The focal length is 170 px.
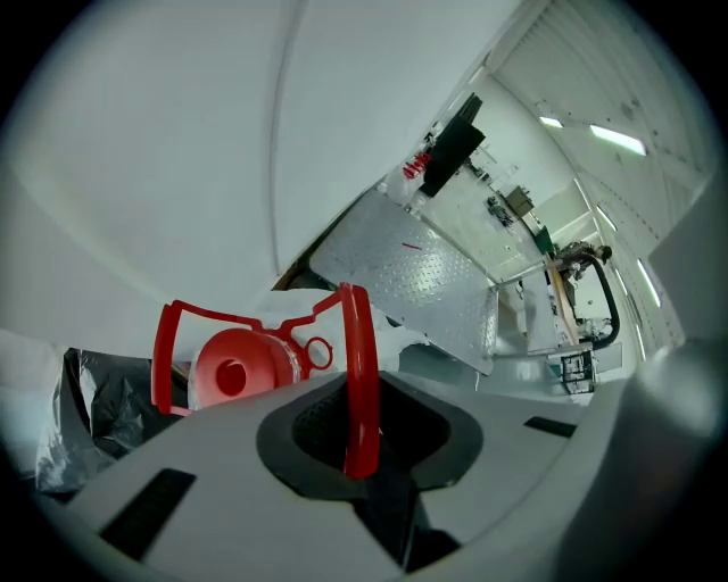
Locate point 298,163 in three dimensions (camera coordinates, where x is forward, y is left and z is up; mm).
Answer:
(314, 139, 279)

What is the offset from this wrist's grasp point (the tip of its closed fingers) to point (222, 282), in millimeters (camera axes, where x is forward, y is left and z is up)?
(224, 330, 72)

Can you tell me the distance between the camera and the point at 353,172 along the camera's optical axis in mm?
610

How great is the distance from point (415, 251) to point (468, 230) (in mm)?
2072

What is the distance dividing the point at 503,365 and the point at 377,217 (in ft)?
5.058

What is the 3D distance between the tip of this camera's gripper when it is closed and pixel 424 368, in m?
0.889

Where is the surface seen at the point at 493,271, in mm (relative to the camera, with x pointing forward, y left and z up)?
(2148, -1902, 286)

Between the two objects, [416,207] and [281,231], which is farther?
[416,207]

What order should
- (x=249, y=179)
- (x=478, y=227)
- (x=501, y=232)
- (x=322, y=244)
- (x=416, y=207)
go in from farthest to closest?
(x=501, y=232) → (x=478, y=227) → (x=416, y=207) → (x=322, y=244) → (x=249, y=179)

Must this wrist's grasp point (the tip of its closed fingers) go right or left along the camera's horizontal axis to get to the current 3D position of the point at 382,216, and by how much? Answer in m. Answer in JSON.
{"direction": "right", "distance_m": 0.099}

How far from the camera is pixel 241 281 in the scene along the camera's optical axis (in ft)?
1.350

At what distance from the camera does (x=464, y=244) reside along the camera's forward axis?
2.044 m

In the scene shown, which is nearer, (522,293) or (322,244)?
(322,244)

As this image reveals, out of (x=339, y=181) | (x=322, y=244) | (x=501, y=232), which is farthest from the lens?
(x=501, y=232)

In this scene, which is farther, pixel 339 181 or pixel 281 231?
pixel 339 181

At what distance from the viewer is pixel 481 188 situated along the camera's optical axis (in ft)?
12.650

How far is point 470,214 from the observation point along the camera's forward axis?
2.580m

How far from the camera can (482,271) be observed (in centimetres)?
182.2

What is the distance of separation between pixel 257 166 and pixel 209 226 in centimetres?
13.1

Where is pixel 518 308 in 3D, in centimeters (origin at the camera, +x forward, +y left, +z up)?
(212.7, -241.3, -27.8)

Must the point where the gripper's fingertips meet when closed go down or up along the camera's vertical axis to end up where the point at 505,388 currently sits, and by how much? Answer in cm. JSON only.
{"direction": "down", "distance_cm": 76.2}

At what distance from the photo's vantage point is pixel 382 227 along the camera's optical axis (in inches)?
32.35

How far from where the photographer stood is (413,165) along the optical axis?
1.278 meters

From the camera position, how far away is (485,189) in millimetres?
4009

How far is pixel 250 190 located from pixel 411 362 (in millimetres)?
923

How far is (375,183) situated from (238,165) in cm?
102.5

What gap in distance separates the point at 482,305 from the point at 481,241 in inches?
78.87
